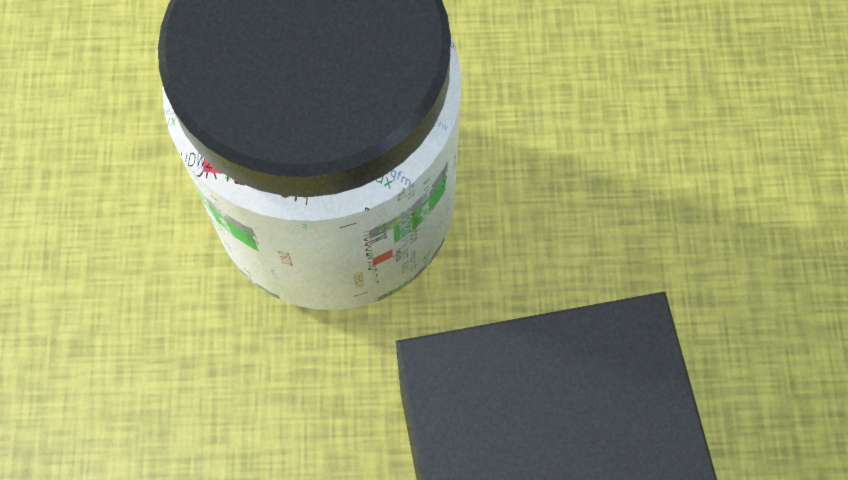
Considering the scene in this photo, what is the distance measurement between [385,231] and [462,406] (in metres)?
0.046

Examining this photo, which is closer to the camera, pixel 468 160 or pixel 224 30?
pixel 224 30

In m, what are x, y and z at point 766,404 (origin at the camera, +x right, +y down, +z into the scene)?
(0.094, 0.045, 0.317)

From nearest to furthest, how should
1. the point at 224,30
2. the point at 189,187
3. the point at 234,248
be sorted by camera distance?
the point at 224,30, the point at 234,248, the point at 189,187

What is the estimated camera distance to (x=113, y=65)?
35.4 cm

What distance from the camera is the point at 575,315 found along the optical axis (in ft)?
0.874

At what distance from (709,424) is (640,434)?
65 mm

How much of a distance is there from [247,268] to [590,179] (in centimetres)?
10.4

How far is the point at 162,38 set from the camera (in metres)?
0.250

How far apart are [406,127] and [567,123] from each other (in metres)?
0.114

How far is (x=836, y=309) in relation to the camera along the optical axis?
1.070 feet

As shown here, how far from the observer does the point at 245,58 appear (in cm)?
24.8

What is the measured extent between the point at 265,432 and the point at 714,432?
12.2cm

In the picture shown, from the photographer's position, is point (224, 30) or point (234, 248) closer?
point (224, 30)

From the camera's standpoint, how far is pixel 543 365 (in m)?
0.262

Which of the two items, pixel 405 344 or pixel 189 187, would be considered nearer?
pixel 405 344

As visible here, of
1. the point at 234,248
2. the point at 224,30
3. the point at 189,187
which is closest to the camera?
the point at 224,30

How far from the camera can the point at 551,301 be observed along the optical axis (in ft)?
1.073

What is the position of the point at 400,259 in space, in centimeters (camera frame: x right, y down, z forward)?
(-0.6, 0.5, 29.9)

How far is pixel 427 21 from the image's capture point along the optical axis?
9.87 inches

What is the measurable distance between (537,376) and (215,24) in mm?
106

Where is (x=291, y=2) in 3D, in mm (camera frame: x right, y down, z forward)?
(-29, -52, 252)

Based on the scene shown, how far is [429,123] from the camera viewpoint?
0.251 meters
